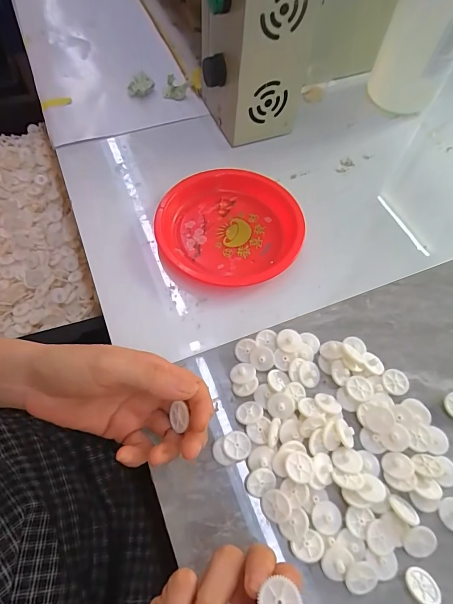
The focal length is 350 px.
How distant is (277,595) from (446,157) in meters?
0.504

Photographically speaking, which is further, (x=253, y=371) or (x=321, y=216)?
(x=321, y=216)

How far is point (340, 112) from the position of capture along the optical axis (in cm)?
49.9

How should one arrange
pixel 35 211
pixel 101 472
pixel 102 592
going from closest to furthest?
pixel 102 592 → pixel 101 472 → pixel 35 211

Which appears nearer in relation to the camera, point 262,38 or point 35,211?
point 262,38

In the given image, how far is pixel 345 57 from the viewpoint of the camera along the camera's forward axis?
514 millimetres

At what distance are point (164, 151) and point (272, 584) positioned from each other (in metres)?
0.463

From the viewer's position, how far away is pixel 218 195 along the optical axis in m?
0.410

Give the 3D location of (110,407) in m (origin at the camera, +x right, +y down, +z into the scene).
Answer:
(-0.085, 0.077, 0.254)

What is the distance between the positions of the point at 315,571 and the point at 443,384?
0.612ft

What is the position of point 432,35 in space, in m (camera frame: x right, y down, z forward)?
(0.232, -0.303, 0.422)

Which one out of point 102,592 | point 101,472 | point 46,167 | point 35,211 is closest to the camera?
point 102,592

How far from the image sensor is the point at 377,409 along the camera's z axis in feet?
0.941

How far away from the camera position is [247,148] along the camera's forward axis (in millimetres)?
460

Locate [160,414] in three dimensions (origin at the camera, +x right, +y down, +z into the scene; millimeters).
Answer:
(-50, 85, 264)

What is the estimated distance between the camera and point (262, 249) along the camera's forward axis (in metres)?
0.380

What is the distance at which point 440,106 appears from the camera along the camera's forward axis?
0.498 metres

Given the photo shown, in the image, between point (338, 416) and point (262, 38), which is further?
point (262, 38)

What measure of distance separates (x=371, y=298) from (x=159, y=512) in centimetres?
32.1

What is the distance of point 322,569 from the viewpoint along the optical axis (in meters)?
0.241

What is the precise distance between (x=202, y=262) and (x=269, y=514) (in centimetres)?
23.2

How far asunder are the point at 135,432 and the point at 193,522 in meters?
0.077

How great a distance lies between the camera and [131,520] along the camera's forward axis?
375 millimetres
